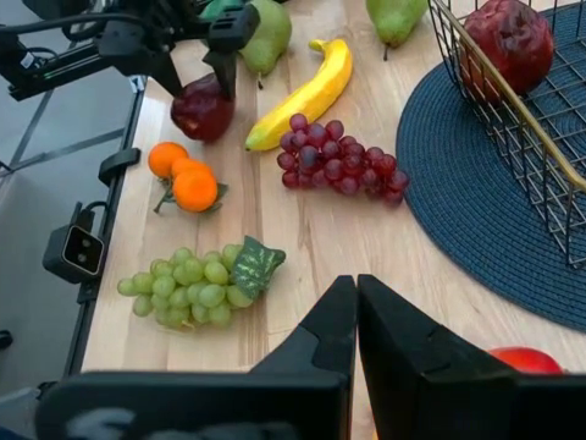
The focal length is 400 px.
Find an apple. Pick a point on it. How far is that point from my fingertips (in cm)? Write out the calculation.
Where the fingertips would meet: pixel (353, 289), depth ≈ 10.9 cm
Apple: pixel (203, 108), depth ≈ 45.3 cm
Forward = object depth − fingertip depth = 45.3 − 10.9 = 34.4 cm
Right of the fingertips ≈ -13.9 cm
Down from the fingertips ≈ -15.0 cm
Straight-line distance = √(forward² + right² + down²) = √(34.4² + (-13.9)² + (-15.0)²) = 40.0 cm
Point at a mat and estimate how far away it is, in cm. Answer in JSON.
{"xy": [510, 194], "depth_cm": 32.9}
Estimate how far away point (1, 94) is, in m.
2.819
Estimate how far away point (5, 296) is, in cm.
166.3
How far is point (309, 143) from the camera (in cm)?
36.4
